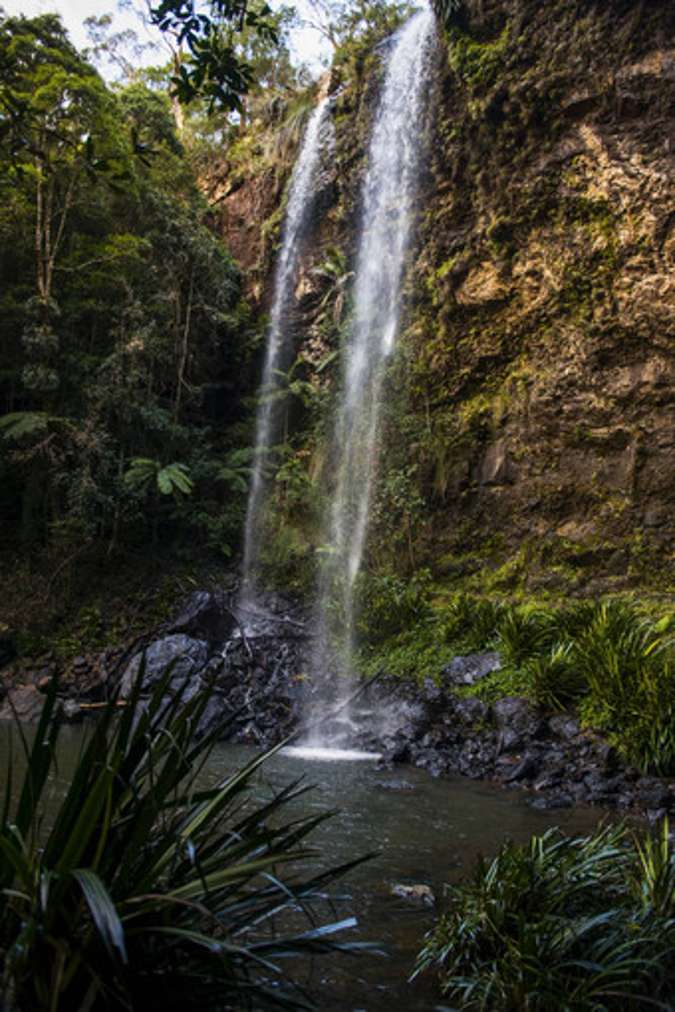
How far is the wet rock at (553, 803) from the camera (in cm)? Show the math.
Edges: (530, 805), (571, 800)
Actual size ~ 37.6 cm
Size in the image = sqrt((571 - 530)**2 + (805 - 800)**2) = 41 px
Focal length ~ 650 px
Distance = focal length * actual size / size in the image = 650 * 37.6 / 41 = 596.1 cm
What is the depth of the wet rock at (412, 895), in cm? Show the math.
Edges: (390, 887), (435, 897)
Actual size ~ 24.1 cm
Size in the image = sqrt((435 - 390)**2 + (897 - 887)**2) = 46 px
Distance = focal length * actual size / size in the image = 650 * 24.1 / 46 = 340.5 cm
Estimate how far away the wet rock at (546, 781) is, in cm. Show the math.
Edges: (532, 784), (560, 779)
Actual size ~ 28.5 cm
Size in the image = sqrt((560 - 532)**2 + (784 - 779)**2) = 28 px
Distance = focal length * actual size / size in the image = 650 * 28.5 / 28 = 661.6 cm
